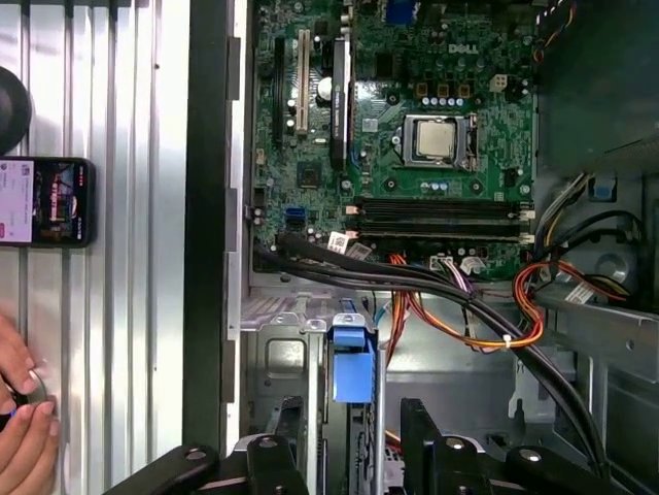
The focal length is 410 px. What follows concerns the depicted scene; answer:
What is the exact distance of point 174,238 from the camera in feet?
1.22

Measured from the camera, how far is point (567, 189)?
34.6cm

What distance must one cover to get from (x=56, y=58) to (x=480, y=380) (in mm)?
489

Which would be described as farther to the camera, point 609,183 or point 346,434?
point 609,183

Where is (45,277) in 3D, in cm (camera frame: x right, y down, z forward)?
(-26.1, 2.3, 37.0)

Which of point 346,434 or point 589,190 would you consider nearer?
point 346,434

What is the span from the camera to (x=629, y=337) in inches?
9.41

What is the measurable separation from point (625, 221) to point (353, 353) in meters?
0.31

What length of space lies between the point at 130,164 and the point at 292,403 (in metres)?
0.32

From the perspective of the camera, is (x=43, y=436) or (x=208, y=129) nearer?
(x=208, y=129)

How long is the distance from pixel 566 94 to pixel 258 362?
34.2cm

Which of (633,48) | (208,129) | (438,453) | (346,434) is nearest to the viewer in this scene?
(438,453)

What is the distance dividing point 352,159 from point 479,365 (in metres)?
0.22

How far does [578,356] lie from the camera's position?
362mm

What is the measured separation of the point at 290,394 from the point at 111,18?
1.251ft

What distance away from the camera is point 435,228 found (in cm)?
34.5

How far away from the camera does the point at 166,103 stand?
0.37 metres

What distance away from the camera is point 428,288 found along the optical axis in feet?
0.96

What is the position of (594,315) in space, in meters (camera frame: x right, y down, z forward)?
(0.177, 0.042, 0.269)

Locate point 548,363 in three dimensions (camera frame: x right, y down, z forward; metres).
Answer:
(0.144, 0.073, 0.267)

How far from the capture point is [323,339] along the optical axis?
0.22m

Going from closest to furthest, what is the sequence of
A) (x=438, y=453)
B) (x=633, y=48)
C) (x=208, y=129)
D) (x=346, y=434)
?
(x=438, y=453)
(x=208, y=129)
(x=346, y=434)
(x=633, y=48)

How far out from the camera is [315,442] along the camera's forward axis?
219 millimetres
